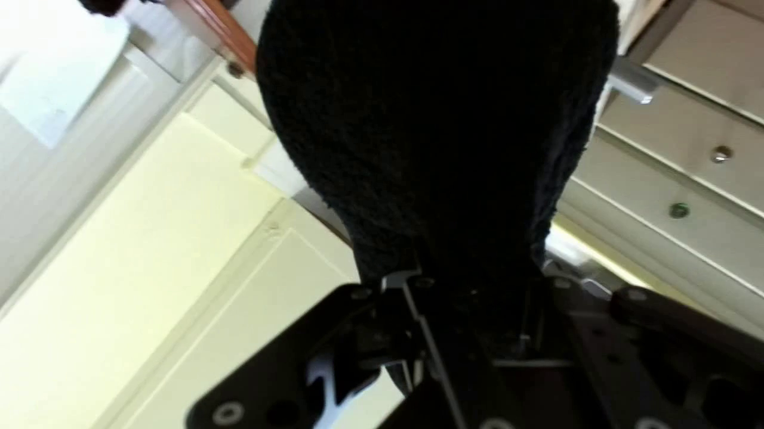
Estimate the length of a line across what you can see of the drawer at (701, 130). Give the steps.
Real size ~ 13.6 cm
Edge pixels: (680, 170), (714, 108)
Size in the image = sqrt((714 - 680)**2 + (170 - 108)**2) = 71 px
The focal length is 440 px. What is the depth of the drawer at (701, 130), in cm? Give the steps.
Distance = focal length * real size / size in the image = 440 * 13.6 / 71 = 84.3 cm
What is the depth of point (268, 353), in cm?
9.6
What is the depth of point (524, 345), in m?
0.14
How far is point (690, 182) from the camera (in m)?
0.83
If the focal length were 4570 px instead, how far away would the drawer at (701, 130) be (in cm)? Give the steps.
Distance = focal length * real size / size in the image = 4570 * 13.6 / 71 = 875.4 cm
